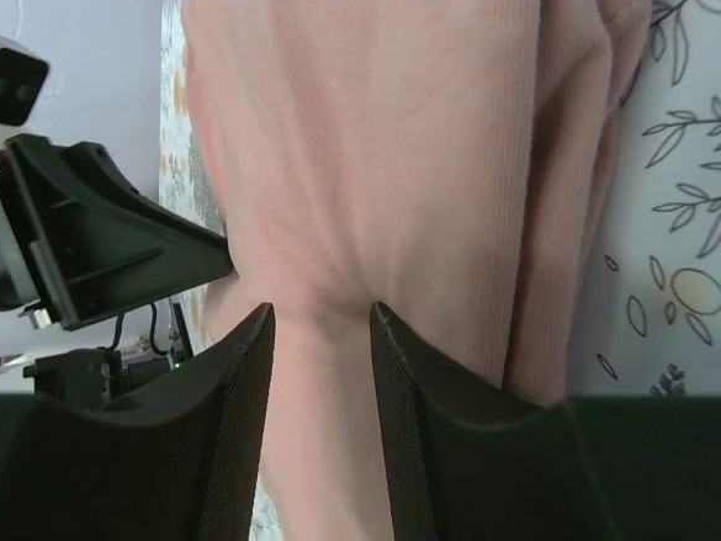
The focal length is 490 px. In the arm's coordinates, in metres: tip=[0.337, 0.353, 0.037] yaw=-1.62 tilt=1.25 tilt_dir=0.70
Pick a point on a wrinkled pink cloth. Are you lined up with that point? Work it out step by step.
Wrinkled pink cloth: at (404, 109)
Going straight down, the gripper lands at: (357, 309)
Gap right in the picture ≈ 0.030 m
Gap up in the picture ≈ 0.058 m
Picture right, in the arm's axes = (cos(yaw), sin(yaw)) = (cos(-1.62), sin(-1.62)) = (-0.049, -0.999)
Picture up, in the arm's axes = (-sin(yaw), cos(yaw)) = (0.999, -0.049)
Move = gap right × picture right + gap up × picture up = 0.030 × (-0.049, -0.999) + 0.058 × (0.999, -0.049) = (0.056, -0.033) m
Goal = tip + move = (0.337, 0.353) + (0.056, -0.033) = (0.393, 0.320) m
Length of the move = √(0.056² + (-0.033)²) = 0.065 m
Lined up (within 0.02 m)? 0.065 ≥ 0.02, so no
